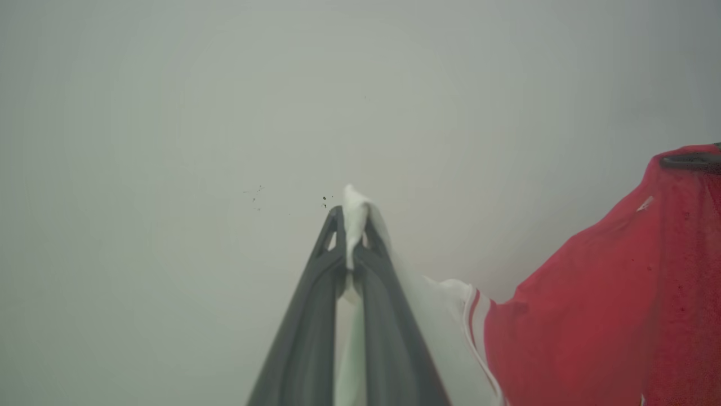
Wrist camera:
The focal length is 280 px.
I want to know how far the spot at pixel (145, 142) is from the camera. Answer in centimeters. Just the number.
35.6
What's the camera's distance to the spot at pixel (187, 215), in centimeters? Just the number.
36.8
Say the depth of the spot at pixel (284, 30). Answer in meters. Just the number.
0.377
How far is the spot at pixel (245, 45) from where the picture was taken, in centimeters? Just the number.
37.1
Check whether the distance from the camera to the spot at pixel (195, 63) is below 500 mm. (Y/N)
Y.
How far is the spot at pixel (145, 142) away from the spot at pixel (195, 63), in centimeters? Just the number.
12.4
